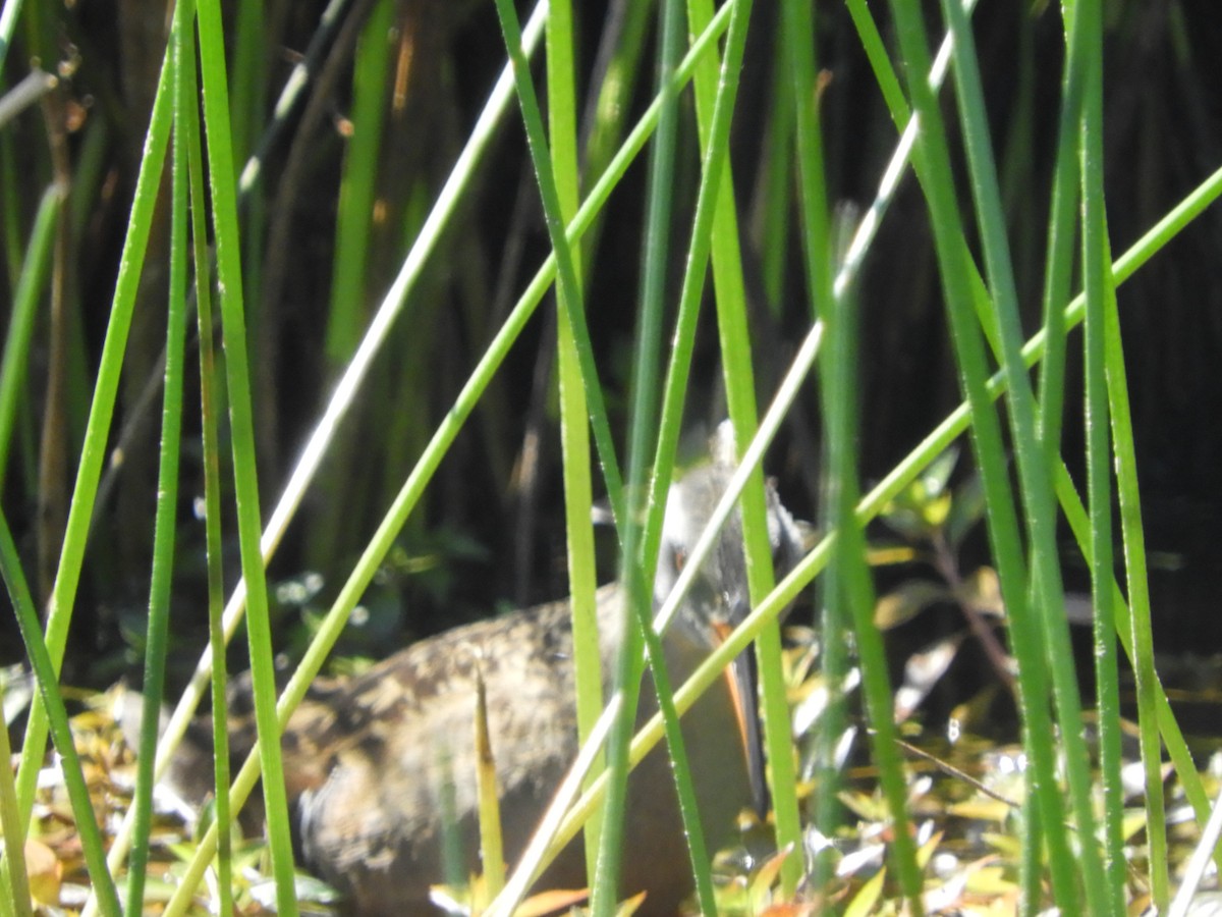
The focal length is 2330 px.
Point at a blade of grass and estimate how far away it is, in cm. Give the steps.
Position in the image: (97, 433)
Edges: (23, 824), (164, 66)
Apparent size = √((164 − 23)² + (824 − 66)²) = 771 px
Real size ≈ 20.0 cm
Depth = focal length × real size ÷ apparent size = 2330 × 20.0 ÷ 771 = 60.4 cm
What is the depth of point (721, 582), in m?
0.897
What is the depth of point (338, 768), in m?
0.896
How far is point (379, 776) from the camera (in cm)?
87.8
